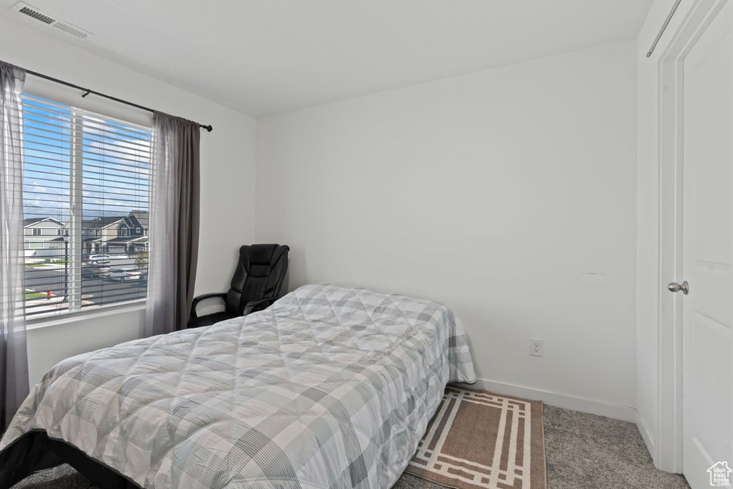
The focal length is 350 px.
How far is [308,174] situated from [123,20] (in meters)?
1.79

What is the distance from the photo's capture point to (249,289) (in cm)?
340

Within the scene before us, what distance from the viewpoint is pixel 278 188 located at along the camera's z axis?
3.73 meters

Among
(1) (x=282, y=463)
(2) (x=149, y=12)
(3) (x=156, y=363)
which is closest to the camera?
(1) (x=282, y=463)

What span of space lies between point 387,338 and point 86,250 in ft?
7.35

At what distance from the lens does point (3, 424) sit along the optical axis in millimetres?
2058

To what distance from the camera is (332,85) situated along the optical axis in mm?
3020

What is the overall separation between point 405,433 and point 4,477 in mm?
1763

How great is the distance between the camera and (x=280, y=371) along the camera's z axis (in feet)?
5.23

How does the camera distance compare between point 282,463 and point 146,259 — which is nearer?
point 282,463

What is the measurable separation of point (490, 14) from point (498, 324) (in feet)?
6.79

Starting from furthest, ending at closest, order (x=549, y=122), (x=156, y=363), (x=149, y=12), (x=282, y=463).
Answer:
(x=549, y=122)
(x=149, y=12)
(x=156, y=363)
(x=282, y=463)

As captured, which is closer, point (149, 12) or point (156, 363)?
point (156, 363)

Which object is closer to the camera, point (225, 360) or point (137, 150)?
point (225, 360)

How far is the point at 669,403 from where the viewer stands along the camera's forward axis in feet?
5.75

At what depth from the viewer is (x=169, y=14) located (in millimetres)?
2048

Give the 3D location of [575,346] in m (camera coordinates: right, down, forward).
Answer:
(1.45, 0.71, 2.42)

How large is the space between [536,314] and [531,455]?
0.96 m

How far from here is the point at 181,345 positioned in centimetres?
191

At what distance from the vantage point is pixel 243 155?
3744 mm

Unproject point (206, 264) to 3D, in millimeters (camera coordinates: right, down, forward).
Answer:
(-1539, 193, 3358)

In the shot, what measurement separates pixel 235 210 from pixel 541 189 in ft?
9.39

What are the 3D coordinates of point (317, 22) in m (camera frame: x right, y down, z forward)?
(-0.30, -1.35, 2.12)
